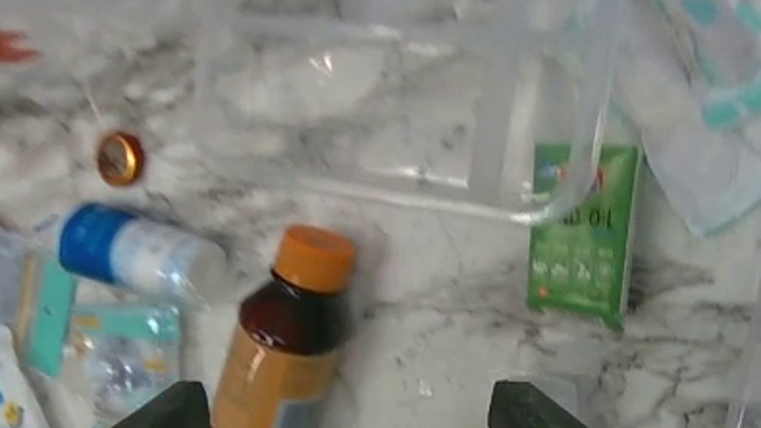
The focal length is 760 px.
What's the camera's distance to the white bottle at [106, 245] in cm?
33.8 centimeters
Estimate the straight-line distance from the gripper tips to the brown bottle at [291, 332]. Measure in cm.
14.6 centimeters
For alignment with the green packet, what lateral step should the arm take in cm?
right by 7.4 centimeters
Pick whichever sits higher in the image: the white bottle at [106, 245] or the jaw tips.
the white bottle at [106, 245]
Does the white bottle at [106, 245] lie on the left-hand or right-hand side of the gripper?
left
